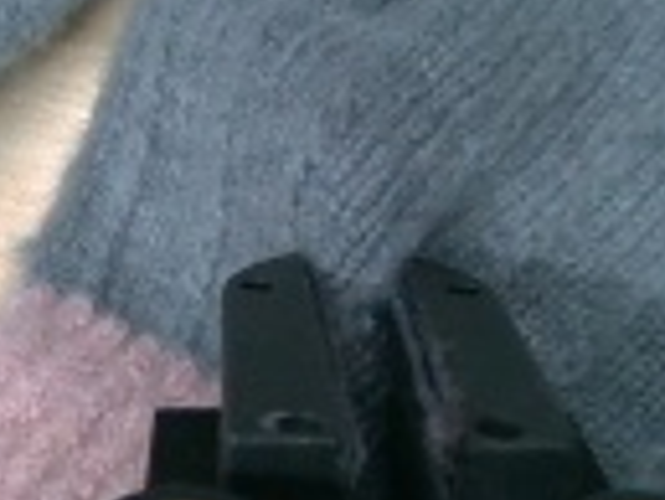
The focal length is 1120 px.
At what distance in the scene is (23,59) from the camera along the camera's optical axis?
13.1cm

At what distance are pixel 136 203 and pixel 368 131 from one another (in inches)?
0.82

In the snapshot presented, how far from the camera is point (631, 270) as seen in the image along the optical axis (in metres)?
0.09

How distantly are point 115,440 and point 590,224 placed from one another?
0.04 m

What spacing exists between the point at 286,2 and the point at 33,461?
45mm

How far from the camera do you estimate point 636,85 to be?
0.10 meters

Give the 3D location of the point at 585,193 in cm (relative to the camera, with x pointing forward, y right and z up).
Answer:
(9.5, 2.1, 0.5)

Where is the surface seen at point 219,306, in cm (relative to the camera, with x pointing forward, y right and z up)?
(9.4, -1.0, -0.5)

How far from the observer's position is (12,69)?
0.430 ft

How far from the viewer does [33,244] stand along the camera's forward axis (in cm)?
9.8

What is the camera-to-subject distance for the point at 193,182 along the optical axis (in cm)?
9.6

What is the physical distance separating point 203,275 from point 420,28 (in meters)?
0.03

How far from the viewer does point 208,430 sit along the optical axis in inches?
3.30

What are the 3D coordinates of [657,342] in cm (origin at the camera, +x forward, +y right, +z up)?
(9.2, 2.6, -0.7)

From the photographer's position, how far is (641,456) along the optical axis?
0.303ft

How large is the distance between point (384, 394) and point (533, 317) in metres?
0.01

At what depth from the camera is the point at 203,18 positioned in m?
0.10
